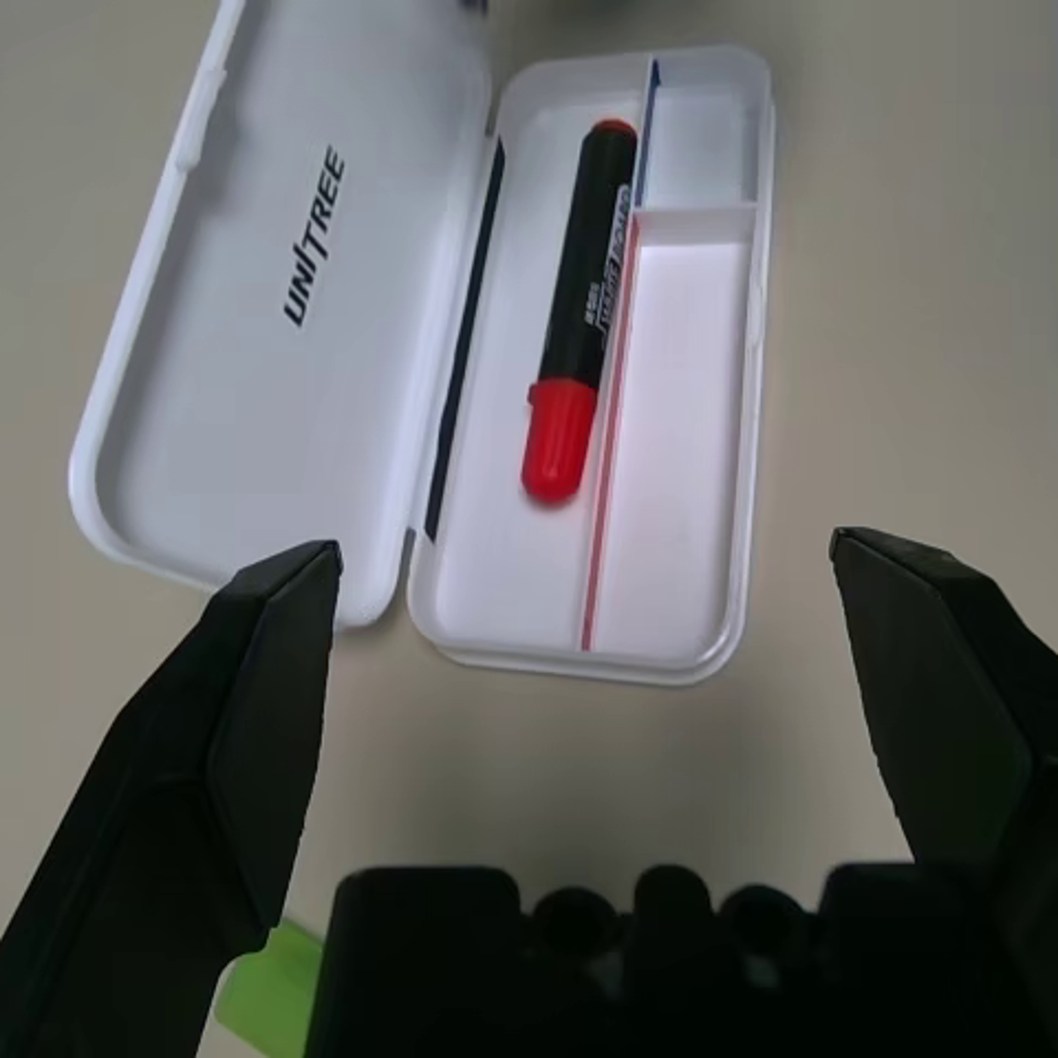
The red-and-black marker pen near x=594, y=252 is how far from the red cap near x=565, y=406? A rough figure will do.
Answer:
~2 inches
